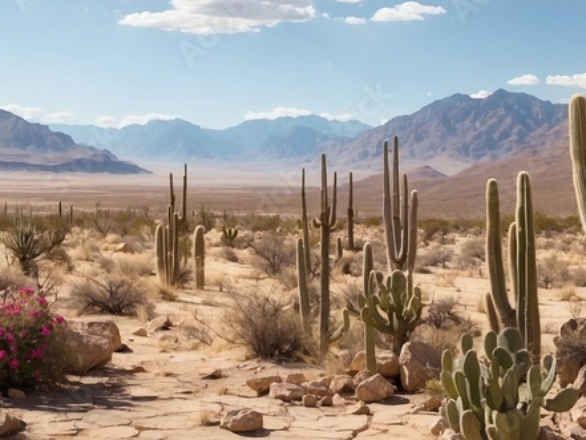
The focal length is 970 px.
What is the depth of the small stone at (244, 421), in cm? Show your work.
Endpoints: (220, 421), (264, 421)
Real size ≈ 38.7 cm
Apparent size = 264 - 220 = 44 px
Distance = focal length · real size / apparent size = 970 · 38.7 / 44 = 853.2 cm
